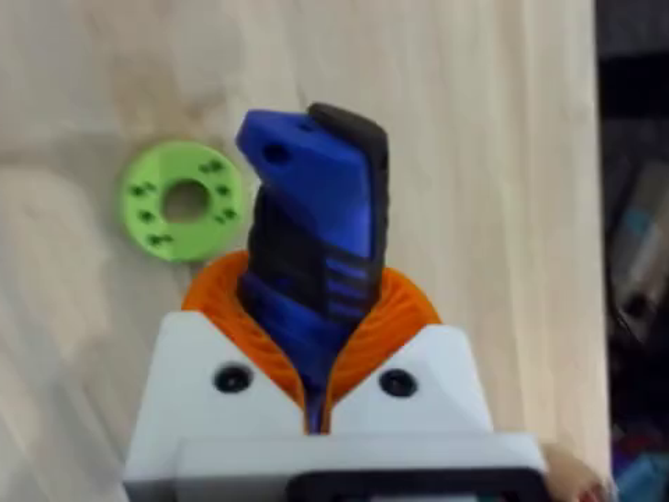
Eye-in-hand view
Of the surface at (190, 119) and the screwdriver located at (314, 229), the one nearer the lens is the screwdriver located at (314, 229).
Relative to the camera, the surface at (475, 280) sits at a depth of 602 mm.
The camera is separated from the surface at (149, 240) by 386 mm.
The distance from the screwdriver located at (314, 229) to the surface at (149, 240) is 262 mm.
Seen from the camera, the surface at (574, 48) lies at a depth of 574 mm.
